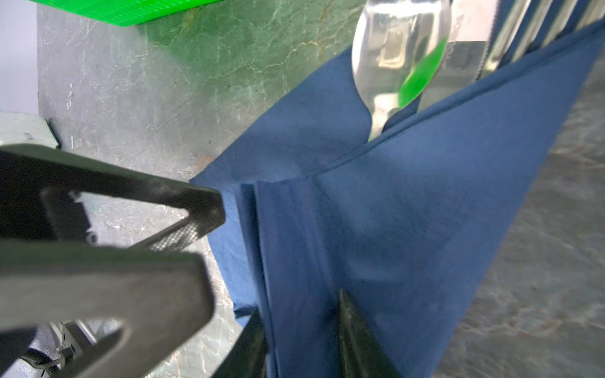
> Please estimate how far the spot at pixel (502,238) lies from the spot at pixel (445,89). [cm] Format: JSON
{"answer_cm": 5.5}
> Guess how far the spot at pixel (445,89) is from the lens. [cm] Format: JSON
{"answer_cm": 8.2}
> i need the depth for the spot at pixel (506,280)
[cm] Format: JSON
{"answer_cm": 7.6}
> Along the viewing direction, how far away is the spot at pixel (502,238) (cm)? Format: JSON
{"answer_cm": 7.5}
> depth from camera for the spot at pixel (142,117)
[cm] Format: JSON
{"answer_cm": 19.6}
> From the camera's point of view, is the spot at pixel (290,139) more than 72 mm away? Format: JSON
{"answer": true}
